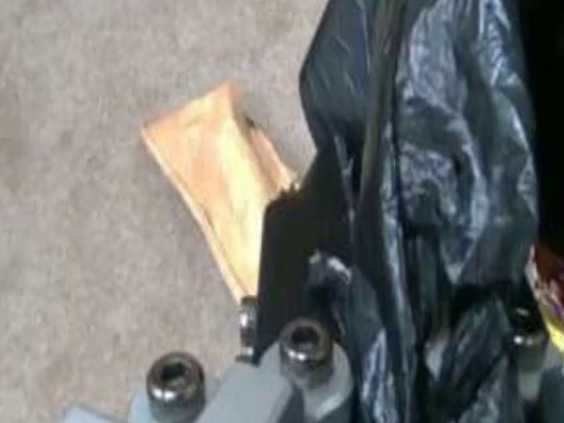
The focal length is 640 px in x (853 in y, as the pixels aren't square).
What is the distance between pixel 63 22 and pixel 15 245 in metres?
0.168

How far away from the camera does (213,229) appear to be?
411mm

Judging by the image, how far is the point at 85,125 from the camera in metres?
0.511

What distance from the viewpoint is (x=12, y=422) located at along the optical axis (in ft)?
1.383

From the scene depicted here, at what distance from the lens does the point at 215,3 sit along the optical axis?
546 millimetres

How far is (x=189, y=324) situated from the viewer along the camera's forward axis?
43.3 cm

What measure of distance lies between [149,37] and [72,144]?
0.097m

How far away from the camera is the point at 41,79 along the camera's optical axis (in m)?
0.536

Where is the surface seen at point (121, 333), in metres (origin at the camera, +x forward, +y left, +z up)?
(0.437, 0.111, -0.062)

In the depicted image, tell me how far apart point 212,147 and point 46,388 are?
6.51 inches

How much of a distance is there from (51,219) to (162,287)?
0.103 m

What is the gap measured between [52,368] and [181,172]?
5.24 inches

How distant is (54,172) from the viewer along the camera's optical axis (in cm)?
49.6

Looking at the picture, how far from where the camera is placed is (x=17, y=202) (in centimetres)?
48.9

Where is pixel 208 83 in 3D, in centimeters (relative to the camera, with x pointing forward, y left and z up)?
(51.3, 6.0, 7.8)

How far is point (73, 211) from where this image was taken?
18.89 inches

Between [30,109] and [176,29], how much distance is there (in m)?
0.130

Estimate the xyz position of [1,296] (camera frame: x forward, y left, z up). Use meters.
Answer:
(0.459, 0.203, -0.046)
